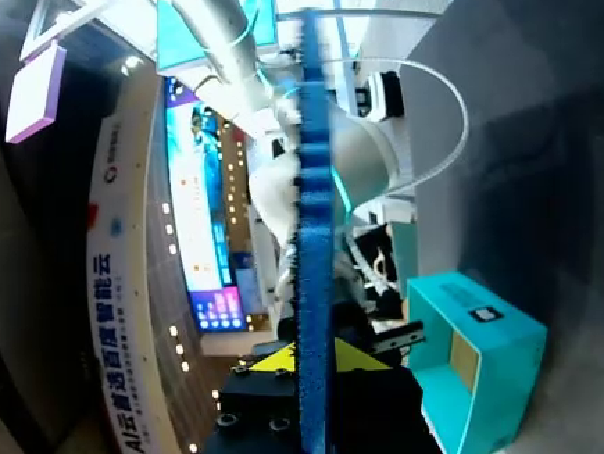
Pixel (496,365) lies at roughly 330 millimeters from the camera.
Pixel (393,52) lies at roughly 2710 millimeters from the camera.
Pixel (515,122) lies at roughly 374 millimeters from the camera.
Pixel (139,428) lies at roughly 4395 millimeters from the camera.
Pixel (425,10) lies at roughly 1736 millimeters from the camera.
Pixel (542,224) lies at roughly 345 millimeters from the camera.
